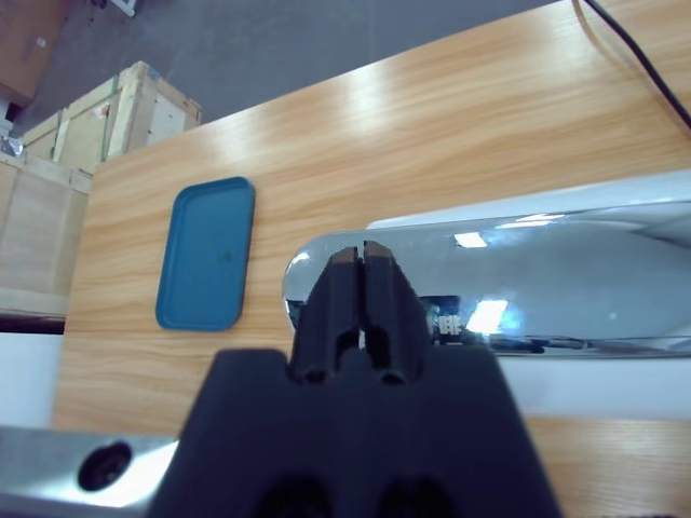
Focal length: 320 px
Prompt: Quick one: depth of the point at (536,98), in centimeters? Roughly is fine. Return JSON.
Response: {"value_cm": 34}

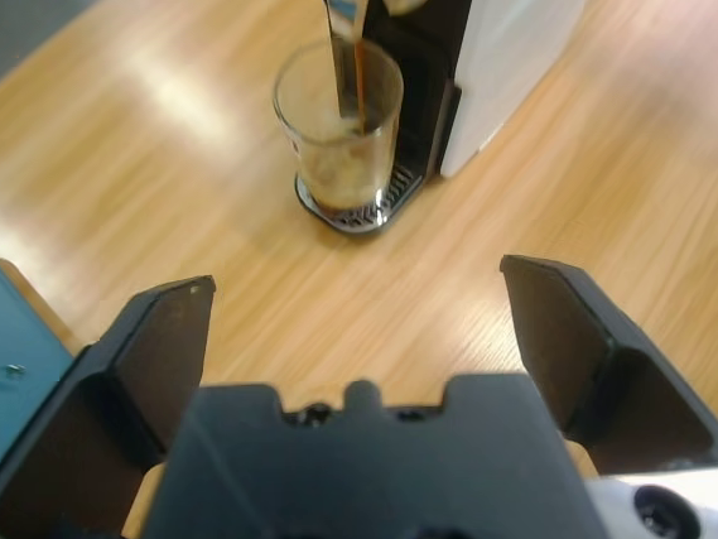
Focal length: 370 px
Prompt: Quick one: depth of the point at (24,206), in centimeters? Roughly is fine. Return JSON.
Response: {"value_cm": 32}

